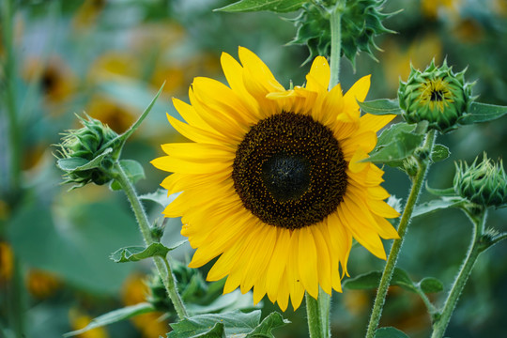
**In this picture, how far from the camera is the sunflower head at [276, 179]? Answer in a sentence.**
The sunflower head at [276, 179] is at a depth of 66.4 cm.

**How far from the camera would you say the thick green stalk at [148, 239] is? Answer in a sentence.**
The distance between the lens and the thick green stalk at [148, 239] is 61.3 cm.

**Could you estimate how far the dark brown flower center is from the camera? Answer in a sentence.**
From where the picture was taken, the dark brown flower center is about 65.8 cm away.

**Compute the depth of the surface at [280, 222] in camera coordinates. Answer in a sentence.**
The estimated depth of the surface at [280, 222] from the camera is 65.4 cm.

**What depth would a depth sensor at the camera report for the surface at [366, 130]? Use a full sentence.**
The distance from the camera to the surface at [366, 130] comes out to 59.5 cm.

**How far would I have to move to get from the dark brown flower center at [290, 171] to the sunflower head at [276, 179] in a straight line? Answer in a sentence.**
Measured point to point, the dark brown flower center at [290, 171] and the sunflower head at [276, 179] are 1.2 cm apart.

